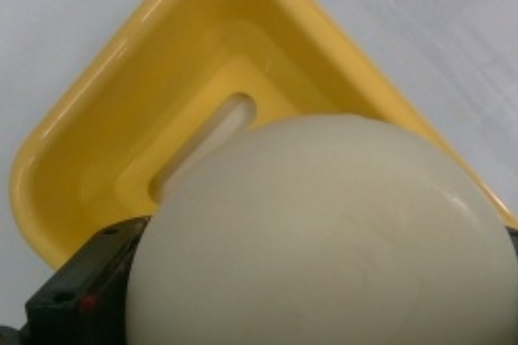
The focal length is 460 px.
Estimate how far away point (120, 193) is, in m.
0.138
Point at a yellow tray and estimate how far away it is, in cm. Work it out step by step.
Pixel: (82, 141)
Edge pixels: (21, 148), (362, 56)
Size in the image = sqrt((362 - 21)^2 + (148 - 56)^2) = 353 px
True size ≈ 8.5 cm
Distance = focal length * true size / size in the image = 460 * 8.5 / 353 = 11.1 cm
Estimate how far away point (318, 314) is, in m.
0.069
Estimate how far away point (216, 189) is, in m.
0.071
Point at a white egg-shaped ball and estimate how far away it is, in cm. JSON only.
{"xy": [324, 297], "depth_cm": 6.8}
